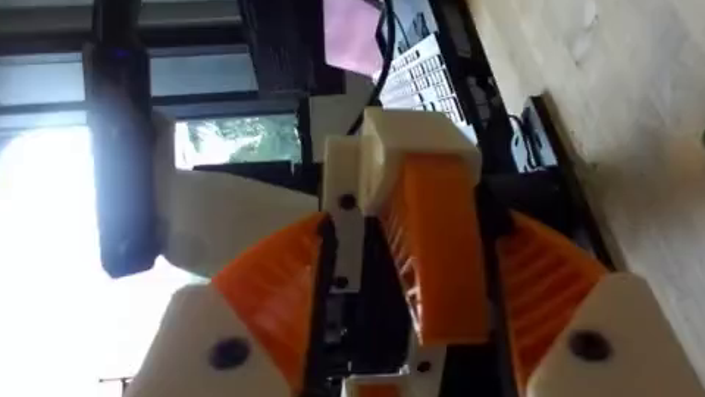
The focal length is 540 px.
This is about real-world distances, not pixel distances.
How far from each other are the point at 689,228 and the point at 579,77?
0.513 ft

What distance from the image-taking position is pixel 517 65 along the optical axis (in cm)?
51.3

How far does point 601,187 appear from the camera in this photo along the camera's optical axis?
14.68 inches

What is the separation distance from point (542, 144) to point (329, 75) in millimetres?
1886

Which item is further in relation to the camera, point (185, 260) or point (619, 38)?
point (619, 38)

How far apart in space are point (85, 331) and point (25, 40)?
169.9 centimetres

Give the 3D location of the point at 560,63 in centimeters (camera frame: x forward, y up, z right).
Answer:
(42.3, 10.8, 16.7)

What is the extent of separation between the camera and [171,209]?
0.299 metres

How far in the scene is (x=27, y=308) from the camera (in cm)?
258.2

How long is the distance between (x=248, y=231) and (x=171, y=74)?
330.4cm

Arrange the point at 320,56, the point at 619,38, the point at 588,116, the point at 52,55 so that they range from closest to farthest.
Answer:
the point at 619,38 → the point at 588,116 → the point at 320,56 → the point at 52,55

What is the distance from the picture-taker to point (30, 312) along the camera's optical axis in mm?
2573

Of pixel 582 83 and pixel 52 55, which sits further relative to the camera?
pixel 52 55

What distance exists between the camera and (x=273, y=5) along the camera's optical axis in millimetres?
2101

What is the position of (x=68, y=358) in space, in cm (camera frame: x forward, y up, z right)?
(245.9, -70.7, -125.0)

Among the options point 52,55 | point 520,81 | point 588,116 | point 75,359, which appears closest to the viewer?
point 588,116

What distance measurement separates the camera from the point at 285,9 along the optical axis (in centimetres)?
211.1

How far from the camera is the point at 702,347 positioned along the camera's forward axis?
27.7 centimetres

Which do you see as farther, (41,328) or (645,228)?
(41,328)

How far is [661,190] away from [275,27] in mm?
2003

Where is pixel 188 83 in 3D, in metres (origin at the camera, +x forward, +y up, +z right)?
(3.354, 0.697, -0.983)

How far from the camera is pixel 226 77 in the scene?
3.343 meters

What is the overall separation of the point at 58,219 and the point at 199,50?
122.3 centimetres
